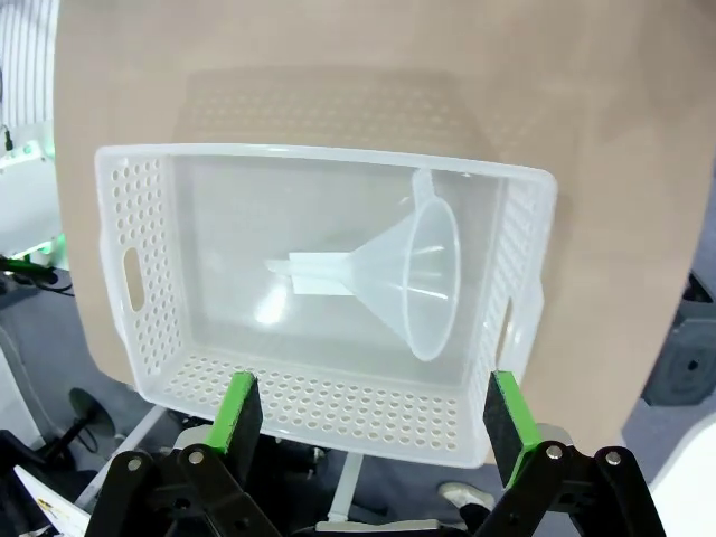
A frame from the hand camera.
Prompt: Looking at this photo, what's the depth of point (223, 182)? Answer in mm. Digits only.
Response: 299

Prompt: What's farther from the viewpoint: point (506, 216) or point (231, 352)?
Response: point (231, 352)

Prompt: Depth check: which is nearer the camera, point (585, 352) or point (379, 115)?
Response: point (379, 115)

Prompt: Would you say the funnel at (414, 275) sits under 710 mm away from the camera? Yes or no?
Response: Yes.

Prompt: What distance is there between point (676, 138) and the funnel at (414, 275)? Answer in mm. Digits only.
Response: 234

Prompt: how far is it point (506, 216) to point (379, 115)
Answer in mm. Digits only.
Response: 111

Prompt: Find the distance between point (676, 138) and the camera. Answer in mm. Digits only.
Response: 224

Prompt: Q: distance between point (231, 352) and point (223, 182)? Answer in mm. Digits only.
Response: 158

